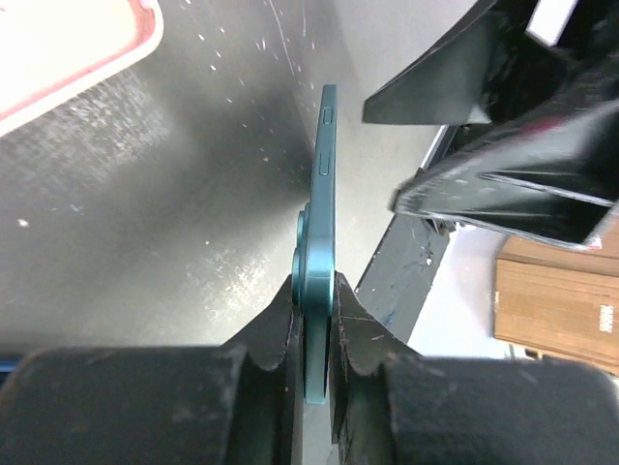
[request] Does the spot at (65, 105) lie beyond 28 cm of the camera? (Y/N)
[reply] N
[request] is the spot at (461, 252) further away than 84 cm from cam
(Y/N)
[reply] N
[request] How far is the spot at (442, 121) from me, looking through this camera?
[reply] about 22 cm
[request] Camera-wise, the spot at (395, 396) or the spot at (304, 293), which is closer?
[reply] the spot at (395, 396)
